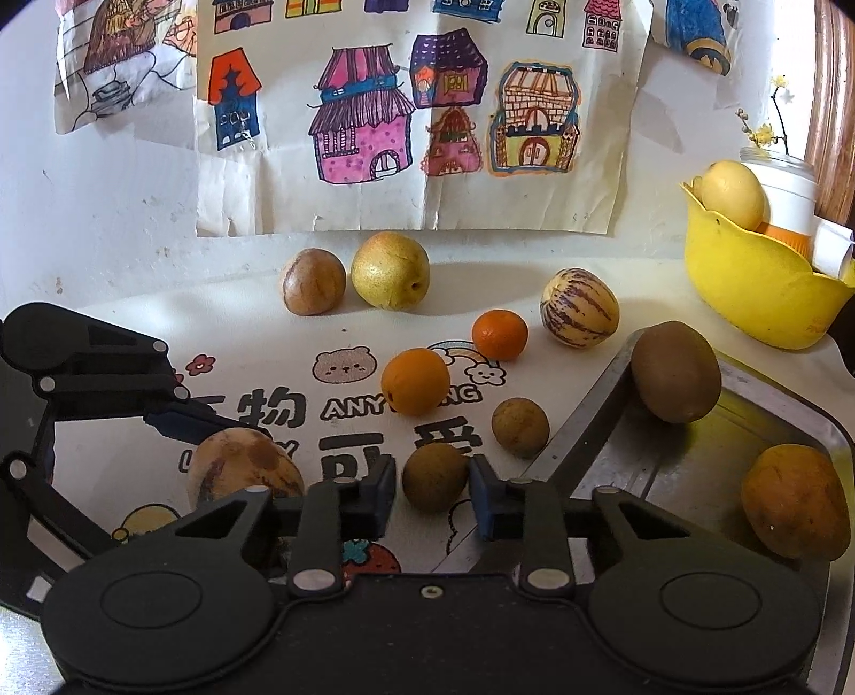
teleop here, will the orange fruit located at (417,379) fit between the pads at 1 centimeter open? no
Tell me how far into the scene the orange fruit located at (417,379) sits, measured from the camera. approx. 19.2 centimeters
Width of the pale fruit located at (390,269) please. approx. 5.4 centimeters
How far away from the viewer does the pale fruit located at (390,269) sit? approx. 24.5 centimeters
